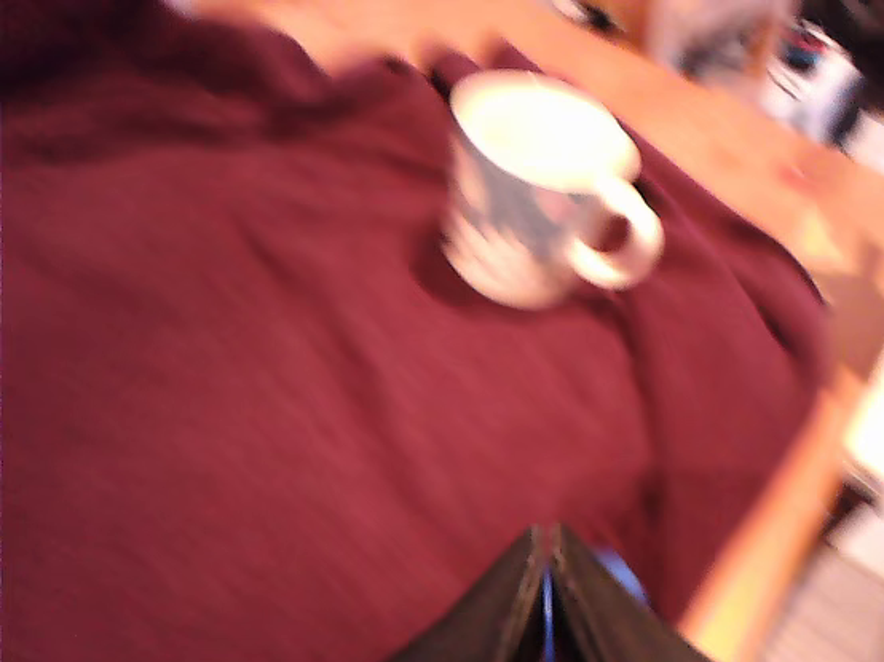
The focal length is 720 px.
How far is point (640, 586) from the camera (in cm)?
27.1
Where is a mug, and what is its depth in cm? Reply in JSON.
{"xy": [562, 139], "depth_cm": 37.4}
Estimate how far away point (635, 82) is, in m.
0.609
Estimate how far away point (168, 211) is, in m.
0.366
